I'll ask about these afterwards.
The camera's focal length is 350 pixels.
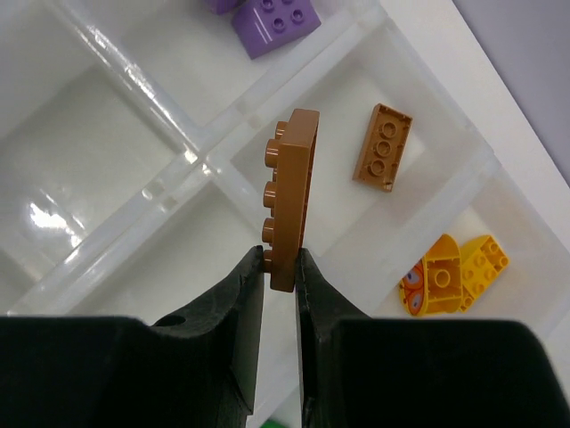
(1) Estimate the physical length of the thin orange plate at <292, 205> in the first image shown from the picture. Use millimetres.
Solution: About 70 mm, I think.
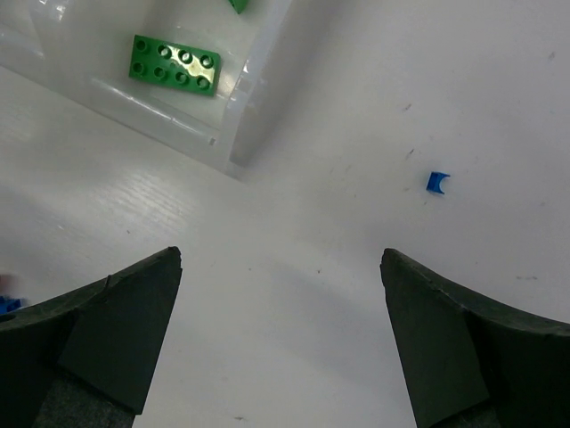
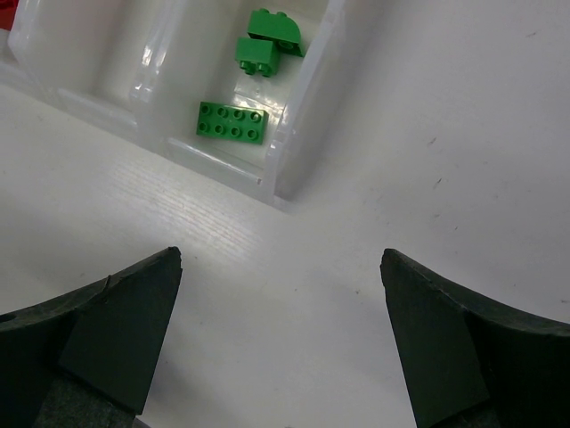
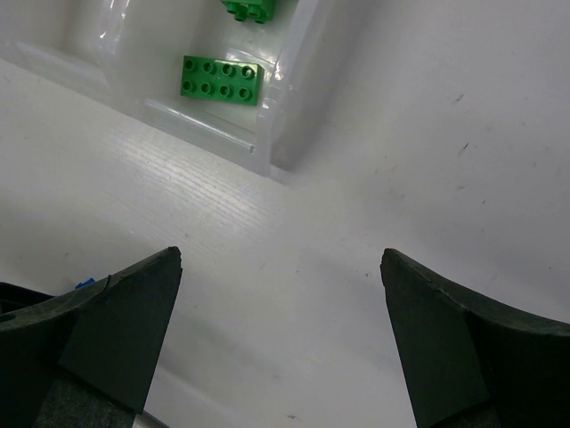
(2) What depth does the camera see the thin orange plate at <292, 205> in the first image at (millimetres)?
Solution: Estimated at 118 mm.
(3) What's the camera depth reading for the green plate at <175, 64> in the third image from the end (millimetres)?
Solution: It's about 261 mm away.
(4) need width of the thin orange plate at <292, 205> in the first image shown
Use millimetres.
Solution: I'd put it at 15 mm.
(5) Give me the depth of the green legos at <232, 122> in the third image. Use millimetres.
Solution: Roughly 326 mm from the viewpoint.
